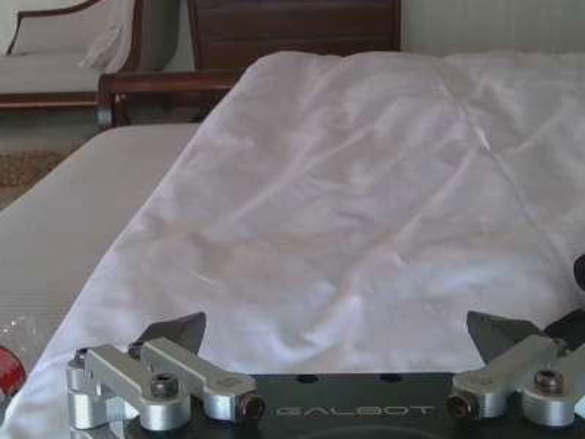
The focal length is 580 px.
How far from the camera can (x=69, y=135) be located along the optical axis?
322.0 centimetres

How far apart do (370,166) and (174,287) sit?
409 mm

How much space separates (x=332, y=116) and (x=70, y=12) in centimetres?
297.9

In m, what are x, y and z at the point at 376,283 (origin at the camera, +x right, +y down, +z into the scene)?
(0.079, 0.059, 0.539)

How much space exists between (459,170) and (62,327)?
54.7 cm

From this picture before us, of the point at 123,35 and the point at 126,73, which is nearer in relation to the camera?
the point at 126,73

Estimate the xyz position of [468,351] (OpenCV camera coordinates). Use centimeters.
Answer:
(13.7, 10.3, 44.9)

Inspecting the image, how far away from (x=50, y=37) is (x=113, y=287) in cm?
351.0

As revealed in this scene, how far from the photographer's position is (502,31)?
3.471 metres

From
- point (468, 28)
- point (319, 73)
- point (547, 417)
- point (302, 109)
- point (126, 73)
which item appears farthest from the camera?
point (468, 28)

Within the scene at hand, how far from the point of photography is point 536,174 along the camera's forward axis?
772mm

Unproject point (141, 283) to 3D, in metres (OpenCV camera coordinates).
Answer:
(-0.132, 0.055, 0.510)

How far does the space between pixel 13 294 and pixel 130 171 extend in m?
0.518

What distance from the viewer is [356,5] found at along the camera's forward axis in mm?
3010

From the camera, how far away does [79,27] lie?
11.433 ft

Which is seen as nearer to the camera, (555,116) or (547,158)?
(547,158)

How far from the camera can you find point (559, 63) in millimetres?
1468

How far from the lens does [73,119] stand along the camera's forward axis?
3.509 meters

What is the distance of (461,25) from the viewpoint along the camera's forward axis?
3474 millimetres

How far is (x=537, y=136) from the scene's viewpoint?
92.5cm

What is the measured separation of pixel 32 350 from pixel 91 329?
0.288 metres

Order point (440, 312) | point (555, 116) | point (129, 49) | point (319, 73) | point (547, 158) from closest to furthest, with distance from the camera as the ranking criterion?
point (440, 312)
point (547, 158)
point (555, 116)
point (319, 73)
point (129, 49)

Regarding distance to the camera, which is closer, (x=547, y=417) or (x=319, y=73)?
(x=547, y=417)
